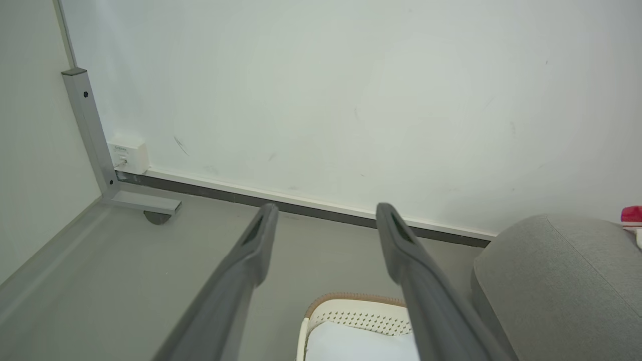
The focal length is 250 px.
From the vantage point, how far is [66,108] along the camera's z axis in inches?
18.32

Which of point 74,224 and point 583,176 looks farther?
point 583,176

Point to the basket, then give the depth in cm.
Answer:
(351,313), 49.0 cm

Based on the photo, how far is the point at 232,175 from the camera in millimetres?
767

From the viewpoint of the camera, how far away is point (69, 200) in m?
0.519

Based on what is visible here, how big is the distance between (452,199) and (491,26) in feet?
1.578

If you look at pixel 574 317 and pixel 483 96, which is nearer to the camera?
pixel 574 317

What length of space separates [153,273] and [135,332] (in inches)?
5.47

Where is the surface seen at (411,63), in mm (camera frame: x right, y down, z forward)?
(213, -301, 572)

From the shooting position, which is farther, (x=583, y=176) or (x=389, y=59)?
(x=583, y=176)

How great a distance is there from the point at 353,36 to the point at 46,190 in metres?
0.713

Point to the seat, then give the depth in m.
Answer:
(552,281), 0.454 m

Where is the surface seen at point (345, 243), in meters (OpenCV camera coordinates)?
(0.077, 0.169, 0.783)

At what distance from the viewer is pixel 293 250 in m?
0.716

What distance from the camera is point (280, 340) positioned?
1.692 feet

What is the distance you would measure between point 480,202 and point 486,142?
0.222 meters

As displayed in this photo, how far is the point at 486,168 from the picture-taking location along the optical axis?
725 millimetres

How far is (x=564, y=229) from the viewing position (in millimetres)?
492

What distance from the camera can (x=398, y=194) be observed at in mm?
793
